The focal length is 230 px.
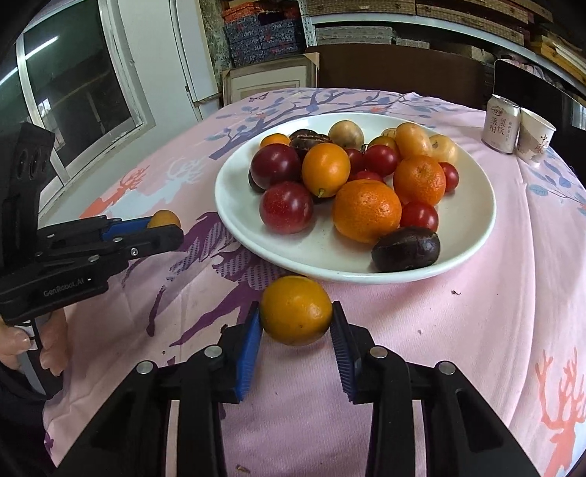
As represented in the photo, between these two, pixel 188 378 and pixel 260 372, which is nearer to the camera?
pixel 188 378

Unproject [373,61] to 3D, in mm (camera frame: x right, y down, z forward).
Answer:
(374, -852, 831)

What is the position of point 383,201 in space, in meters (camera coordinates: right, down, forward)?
(0.055, -0.023, 0.135)

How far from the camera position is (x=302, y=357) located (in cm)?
12.1

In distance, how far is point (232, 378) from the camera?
6.6 cm

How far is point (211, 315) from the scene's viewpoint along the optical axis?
15.1 cm

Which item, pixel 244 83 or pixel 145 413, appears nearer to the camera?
pixel 145 413

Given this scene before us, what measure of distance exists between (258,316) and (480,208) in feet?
0.598

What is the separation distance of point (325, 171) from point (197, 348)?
147 mm

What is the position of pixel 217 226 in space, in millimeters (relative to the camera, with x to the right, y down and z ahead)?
(-72, -12, 215)

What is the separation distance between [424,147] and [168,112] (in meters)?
1.415

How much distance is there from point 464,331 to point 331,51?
1278 millimetres

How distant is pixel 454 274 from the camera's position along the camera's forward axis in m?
0.136

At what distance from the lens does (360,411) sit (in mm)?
93

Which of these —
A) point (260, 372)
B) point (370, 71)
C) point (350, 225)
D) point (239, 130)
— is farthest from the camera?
point (370, 71)

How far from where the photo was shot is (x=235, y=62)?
123.6 cm

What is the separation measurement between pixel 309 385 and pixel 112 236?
0.174 metres

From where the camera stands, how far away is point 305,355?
122 millimetres

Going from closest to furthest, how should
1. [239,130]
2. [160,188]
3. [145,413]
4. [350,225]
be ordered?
[145,413] → [350,225] → [160,188] → [239,130]

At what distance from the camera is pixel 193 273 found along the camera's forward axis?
181 millimetres

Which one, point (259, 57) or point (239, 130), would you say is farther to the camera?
point (259, 57)

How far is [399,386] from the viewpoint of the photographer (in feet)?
0.181

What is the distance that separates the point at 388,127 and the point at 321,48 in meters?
1.056
